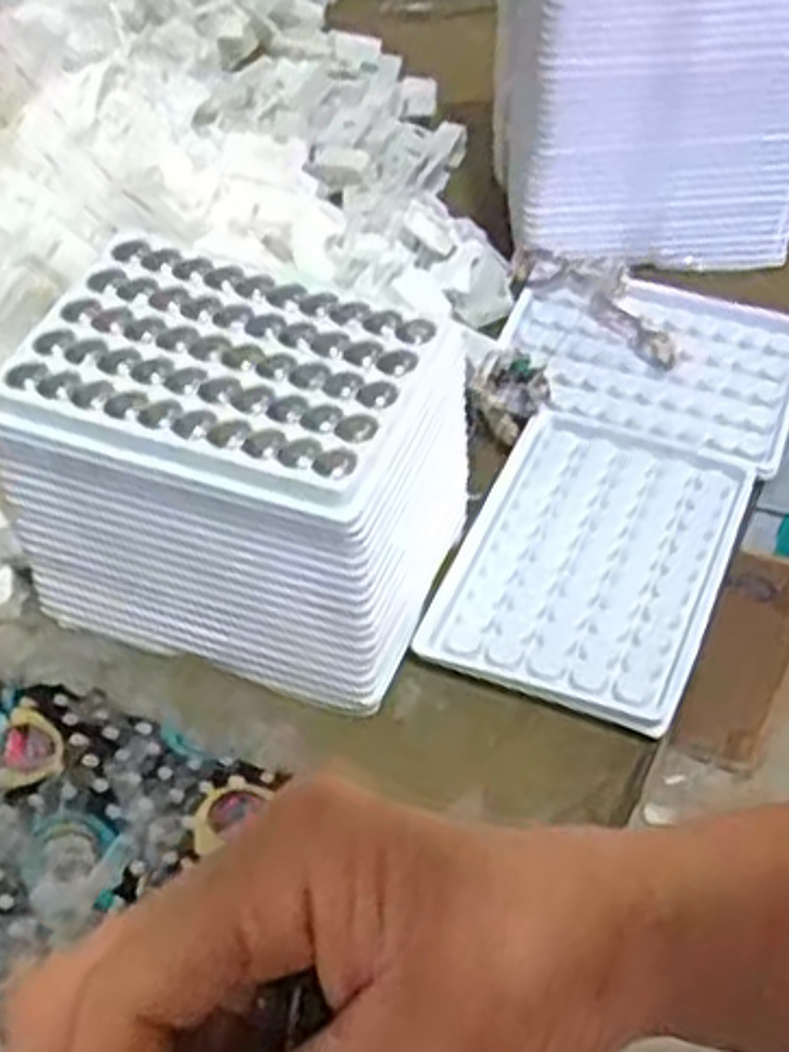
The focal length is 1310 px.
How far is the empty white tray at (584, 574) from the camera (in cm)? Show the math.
Opposite edges: (628, 436), (538, 699)
Real size ≈ 10.5 cm
Apparent size = √((628 − 538)² + (699 − 436)²) = 278 px
Distance from the camera = focal length × real size / apparent size = 1310 × 10.5 / 278 = 49.5 cm
